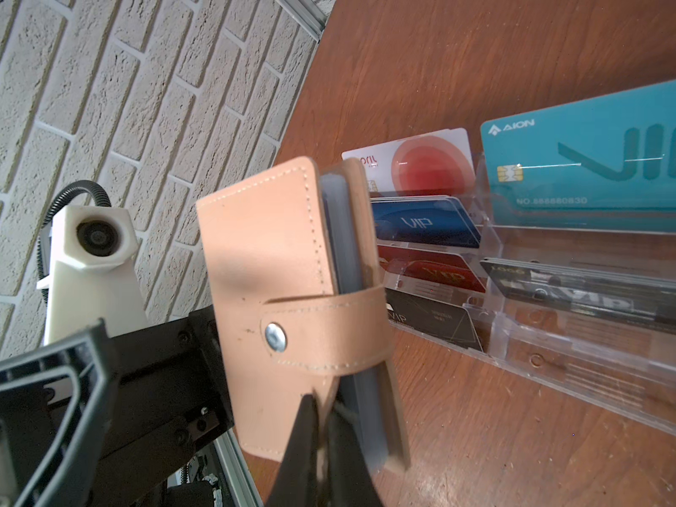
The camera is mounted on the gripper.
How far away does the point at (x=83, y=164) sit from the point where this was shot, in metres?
0.437 m.

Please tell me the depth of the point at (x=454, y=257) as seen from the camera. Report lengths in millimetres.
176 mm.

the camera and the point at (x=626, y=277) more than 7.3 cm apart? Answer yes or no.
Yes.

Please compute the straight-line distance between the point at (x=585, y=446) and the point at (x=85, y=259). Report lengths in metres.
0.290 m.

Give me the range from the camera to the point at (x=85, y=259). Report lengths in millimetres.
140 mm.

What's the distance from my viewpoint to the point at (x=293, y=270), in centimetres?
9.4 cm.

